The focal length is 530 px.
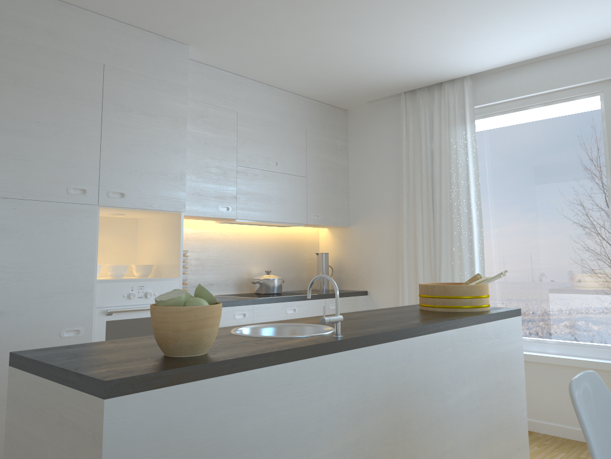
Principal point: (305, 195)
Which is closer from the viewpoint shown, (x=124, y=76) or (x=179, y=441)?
(x=179, y=441)

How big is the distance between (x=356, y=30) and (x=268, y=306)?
2065 millimetres

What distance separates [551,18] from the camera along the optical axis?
3.29 meters

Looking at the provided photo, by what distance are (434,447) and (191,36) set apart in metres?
2.79

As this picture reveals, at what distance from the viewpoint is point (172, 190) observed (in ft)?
11.3

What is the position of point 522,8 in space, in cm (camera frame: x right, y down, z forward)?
(130, -112, 315)

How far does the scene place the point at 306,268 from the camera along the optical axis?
204 inches

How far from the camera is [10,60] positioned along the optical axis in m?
2.79

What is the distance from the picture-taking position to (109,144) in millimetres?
3151

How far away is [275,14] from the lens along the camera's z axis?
3.21 meters

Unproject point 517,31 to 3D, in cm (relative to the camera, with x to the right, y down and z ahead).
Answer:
(139, -108, 347)

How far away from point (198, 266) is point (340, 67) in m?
1.93

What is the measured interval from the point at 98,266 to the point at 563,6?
10.6 feet

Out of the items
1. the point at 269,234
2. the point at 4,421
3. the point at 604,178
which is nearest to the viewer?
the point at 4,421

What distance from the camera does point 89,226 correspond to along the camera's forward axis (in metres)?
3.02

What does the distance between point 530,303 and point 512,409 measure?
1.43 meters

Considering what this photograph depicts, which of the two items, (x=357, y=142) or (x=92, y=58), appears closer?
(x=92, y=58)

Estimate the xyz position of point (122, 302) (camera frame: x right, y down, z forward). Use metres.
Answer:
(-1.09, 0.63, 3.14)

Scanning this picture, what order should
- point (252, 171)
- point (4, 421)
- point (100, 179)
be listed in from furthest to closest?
point (252, 171), point (100, 179), point (4, 421)

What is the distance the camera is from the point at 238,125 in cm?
418

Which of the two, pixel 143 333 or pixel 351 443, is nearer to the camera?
pixel 351 443

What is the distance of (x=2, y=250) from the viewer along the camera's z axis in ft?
8.78

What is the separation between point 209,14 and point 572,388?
9.00 ft
